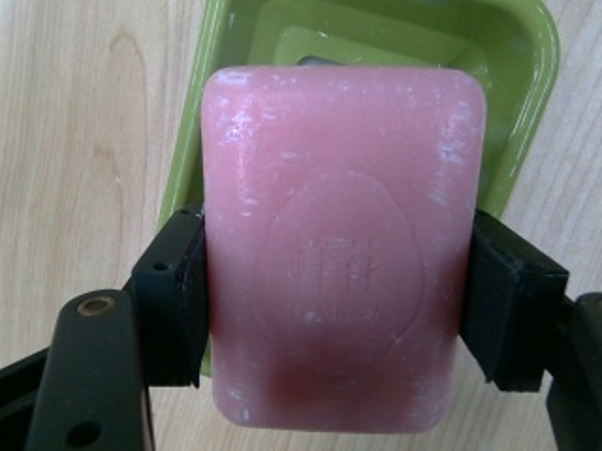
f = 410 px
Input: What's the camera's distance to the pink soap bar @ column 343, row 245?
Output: Roughly 7.2 centimeters from the viewpoint.
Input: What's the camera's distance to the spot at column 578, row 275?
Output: Roughly 14.9 centimeters from the viewpoint.
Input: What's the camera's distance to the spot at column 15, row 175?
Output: Roughly 15.6 centimeters from the viewpoint.
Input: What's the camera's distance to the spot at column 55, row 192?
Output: Roughly 15.6 centimeters from the viewpoint.
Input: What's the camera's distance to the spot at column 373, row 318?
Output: Roughly 7.6 centimeters from the viewpoint.
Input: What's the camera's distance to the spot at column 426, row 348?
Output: Roughly 7.8 centimeters from the viewpoint.
